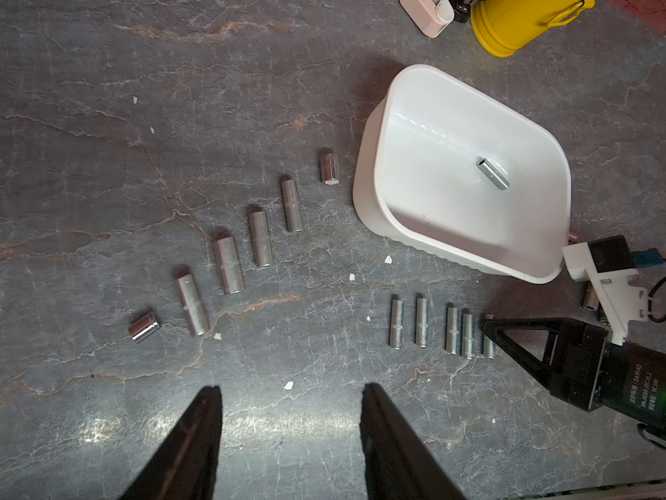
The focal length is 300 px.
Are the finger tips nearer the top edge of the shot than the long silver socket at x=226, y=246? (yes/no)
no

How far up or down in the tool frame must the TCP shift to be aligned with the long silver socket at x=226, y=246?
down: 1.7 inches

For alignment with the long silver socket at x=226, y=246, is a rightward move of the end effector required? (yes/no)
no

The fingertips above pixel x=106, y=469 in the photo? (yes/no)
yes

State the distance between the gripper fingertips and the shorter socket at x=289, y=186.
8.6 inches

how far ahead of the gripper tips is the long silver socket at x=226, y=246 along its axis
6.6 inches

